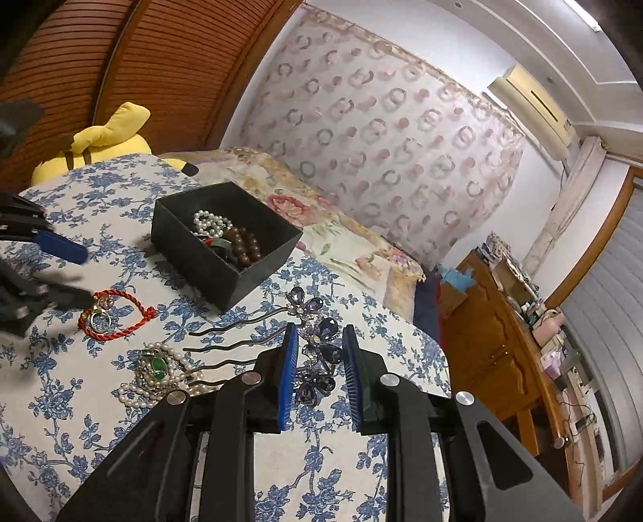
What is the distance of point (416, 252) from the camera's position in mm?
2076

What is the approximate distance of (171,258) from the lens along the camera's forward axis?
8.97 inches

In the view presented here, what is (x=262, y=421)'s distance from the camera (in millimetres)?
64

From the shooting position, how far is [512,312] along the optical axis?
1153 mm

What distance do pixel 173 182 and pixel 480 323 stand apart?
1.712 metres

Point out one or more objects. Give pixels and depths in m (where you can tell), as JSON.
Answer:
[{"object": "flowered bed", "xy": [322, 225], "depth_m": 1.169}, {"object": "purple jewelled hair comb", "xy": [318, 353]}, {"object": "yellow plush toy", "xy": [109, 141]}]

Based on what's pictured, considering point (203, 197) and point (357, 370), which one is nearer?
point (357, 370)

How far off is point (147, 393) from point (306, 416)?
13.4 cm

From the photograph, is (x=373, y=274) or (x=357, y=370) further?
(x=373, y=274)

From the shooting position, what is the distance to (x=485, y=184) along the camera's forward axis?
162.7 centimetres

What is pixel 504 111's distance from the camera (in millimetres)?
1286

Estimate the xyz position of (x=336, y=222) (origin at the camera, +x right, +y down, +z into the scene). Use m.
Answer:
(0.083, -0.251, 1.270)

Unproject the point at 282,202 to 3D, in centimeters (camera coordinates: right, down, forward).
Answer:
(-18.0, -32.9, 114.4)

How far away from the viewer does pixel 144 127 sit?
2.287ft

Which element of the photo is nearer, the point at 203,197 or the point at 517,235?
the point at 203,197

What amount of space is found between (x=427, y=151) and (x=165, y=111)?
1.813 meters

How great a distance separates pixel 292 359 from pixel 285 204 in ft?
3.670

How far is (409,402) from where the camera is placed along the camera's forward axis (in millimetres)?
64
